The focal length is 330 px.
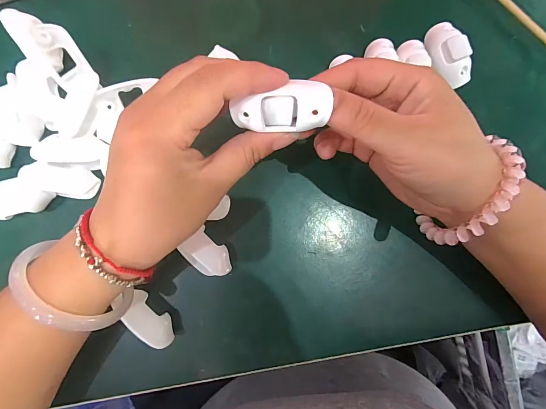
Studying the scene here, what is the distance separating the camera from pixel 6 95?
239 millimetres

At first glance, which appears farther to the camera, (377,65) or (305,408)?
(305,408)

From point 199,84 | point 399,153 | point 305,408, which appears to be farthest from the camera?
point 305,408

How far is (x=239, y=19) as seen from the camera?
27.6 cm

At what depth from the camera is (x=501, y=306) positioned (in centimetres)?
27.0

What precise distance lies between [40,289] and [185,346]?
0.117 m

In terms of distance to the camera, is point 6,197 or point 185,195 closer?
point 185,195

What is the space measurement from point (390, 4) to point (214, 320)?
303mm

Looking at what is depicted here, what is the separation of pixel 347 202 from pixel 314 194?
2.8 cm

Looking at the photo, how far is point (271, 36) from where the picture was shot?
278 mm

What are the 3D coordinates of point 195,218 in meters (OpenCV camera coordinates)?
(-0.042, 0.007, 0.177)

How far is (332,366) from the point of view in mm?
300

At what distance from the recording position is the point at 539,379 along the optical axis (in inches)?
25.51

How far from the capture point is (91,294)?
18.1 centimetres

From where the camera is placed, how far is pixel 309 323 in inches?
10.40

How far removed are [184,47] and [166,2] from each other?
42 mm

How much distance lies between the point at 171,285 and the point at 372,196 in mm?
174

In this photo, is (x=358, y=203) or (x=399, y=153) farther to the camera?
(x=358, y=203)

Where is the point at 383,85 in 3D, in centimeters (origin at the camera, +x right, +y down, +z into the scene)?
(6.0, -6.5, 18.2)

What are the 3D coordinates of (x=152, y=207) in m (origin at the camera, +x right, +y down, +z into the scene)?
(-0.059, 0.002, 0.162)

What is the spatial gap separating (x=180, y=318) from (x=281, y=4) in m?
0.269

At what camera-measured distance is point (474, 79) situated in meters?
0.291

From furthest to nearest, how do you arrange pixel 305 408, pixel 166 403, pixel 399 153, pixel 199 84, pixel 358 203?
pixel 166 403 → pixel 358 203 → pixel 305 408 → pixel 399 153 → pixel 199 84
